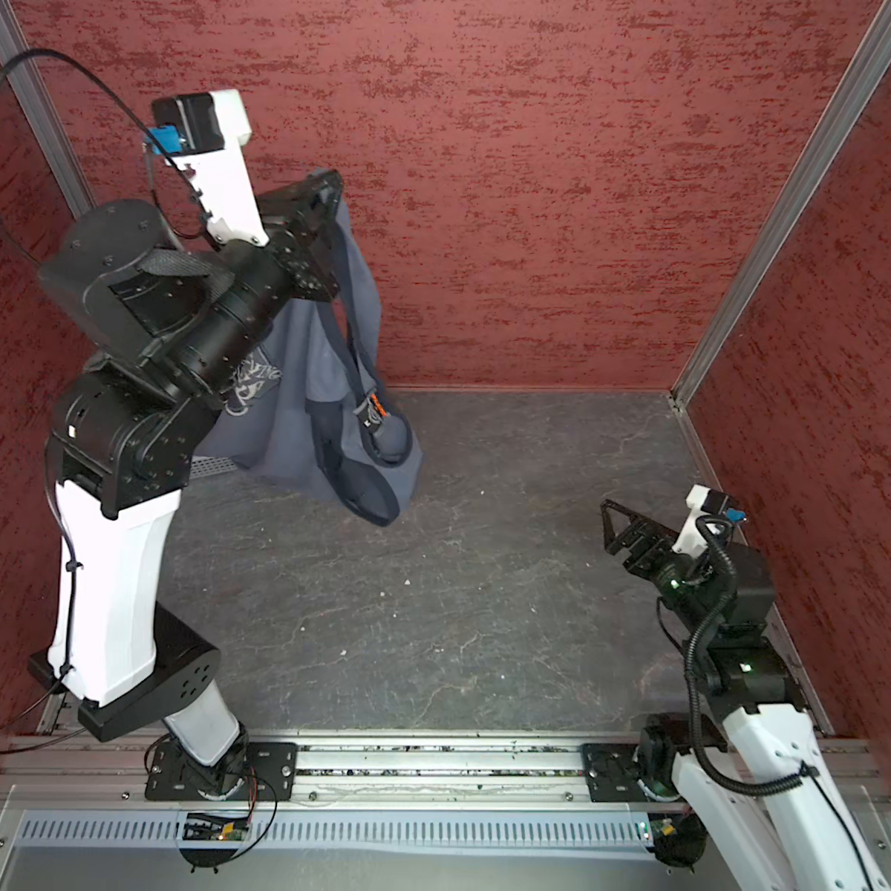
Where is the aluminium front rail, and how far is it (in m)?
(24, 774), 0.755 m
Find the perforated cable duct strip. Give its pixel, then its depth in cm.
(36, 830), 70.8 cm
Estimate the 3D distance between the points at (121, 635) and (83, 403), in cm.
18.0
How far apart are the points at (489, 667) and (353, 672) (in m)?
0.215
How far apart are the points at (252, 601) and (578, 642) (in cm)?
54.8
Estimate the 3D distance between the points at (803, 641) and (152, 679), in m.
1.015
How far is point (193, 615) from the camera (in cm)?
89.7
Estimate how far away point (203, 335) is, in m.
0.348
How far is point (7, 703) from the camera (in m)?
0.768
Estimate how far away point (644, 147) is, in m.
0.861
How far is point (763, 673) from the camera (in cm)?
54.4
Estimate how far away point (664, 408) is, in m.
1.226
